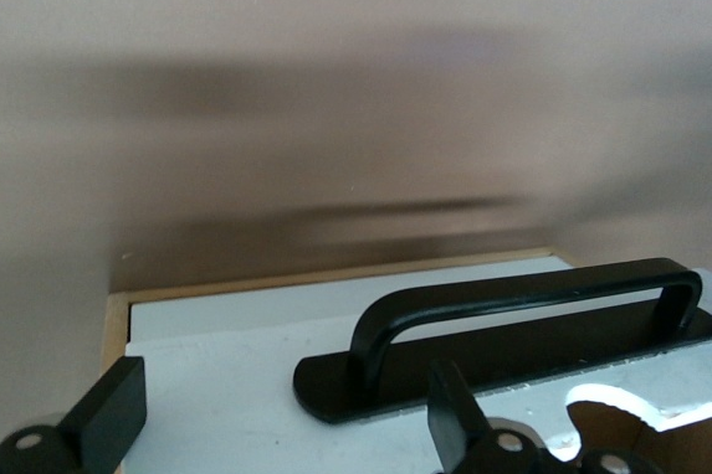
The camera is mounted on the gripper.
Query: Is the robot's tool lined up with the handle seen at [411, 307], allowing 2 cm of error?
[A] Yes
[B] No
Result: B
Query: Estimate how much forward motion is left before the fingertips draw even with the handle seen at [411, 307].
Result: 0.8 in
